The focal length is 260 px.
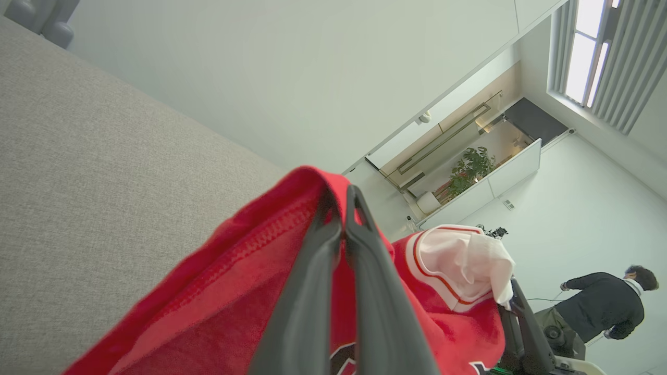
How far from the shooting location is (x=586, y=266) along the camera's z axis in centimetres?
253.3

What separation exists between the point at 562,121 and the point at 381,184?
239.7 cm

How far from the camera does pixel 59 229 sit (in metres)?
0.194

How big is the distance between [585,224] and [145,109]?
3799 mm

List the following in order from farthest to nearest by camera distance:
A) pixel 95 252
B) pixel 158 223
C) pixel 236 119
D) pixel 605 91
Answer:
pixel 605 91
pixel 236 119
pixel 158 223
pixel 95 252

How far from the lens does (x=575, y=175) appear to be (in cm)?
282.1

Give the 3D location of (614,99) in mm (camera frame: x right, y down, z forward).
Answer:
(2580, -752, 2201)

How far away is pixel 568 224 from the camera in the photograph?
272.1 centimetres

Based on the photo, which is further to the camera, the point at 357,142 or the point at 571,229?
the point at 571,229

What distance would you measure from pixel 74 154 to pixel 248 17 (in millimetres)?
516

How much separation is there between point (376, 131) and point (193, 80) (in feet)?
2.074

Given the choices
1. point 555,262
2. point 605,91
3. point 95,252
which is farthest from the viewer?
point 555,262

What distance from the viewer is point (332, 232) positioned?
83mm

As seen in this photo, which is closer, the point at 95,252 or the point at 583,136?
the point at 95,252

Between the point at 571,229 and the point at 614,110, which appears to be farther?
the point at 571,229

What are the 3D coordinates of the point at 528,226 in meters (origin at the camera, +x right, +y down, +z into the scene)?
(2.271, 0.527, 2.925)

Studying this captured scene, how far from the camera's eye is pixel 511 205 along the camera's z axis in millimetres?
3084

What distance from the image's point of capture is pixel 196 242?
289mm

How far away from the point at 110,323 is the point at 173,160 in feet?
0.684

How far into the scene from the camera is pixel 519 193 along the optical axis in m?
3.076

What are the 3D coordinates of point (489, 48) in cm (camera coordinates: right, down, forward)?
(54.4, -46.6, 87.3)

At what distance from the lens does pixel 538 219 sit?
289.3 centimetres

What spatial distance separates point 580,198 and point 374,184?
7.968ft
